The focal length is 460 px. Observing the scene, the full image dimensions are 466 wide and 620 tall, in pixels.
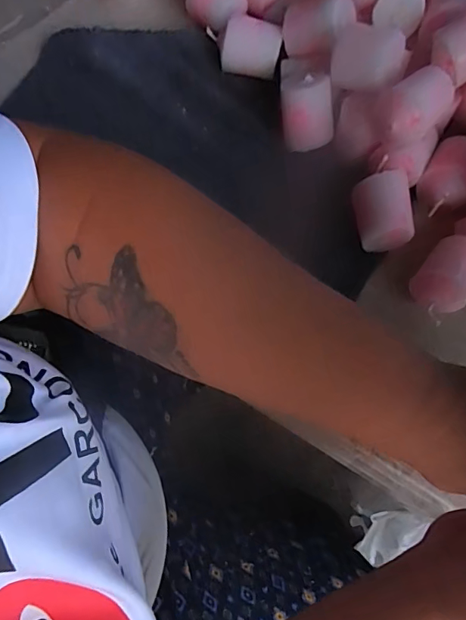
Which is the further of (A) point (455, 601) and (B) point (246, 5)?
(B) point (246, 5)

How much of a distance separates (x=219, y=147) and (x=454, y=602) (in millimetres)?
336

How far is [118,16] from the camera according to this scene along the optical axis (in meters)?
0.447

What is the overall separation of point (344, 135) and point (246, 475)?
782mm

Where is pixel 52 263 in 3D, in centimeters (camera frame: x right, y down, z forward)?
(-7.9, -1.9, 20.0)

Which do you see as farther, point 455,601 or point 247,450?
point 247,450

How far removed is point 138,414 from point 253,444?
0.581 metres

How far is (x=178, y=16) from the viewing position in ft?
1.485

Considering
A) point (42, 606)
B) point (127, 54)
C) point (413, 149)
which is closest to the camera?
point (42, 606)

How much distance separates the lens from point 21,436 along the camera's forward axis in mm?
170

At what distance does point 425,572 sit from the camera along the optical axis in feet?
0.615

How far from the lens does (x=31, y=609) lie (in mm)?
164

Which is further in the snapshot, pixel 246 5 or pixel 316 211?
pixel 246 5

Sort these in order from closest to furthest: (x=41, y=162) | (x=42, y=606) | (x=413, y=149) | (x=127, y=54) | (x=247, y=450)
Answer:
(x=42, y=606), (x=41, y=162), (x=413, y=149), (x=127, y=54), (x=247, y=450)

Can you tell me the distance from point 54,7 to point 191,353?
0.393 metres

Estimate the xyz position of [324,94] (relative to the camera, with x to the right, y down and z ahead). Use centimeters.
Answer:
(6.3, -14.8, 35.5)

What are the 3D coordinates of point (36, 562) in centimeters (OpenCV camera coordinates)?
(-7.4, 9.5, 15.5)

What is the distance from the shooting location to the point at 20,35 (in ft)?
1.402

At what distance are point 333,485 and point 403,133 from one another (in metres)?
0.797

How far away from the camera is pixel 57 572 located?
0.535ft

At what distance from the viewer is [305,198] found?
374 mm

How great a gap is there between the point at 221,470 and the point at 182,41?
31.65 inches

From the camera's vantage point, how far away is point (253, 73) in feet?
1.314
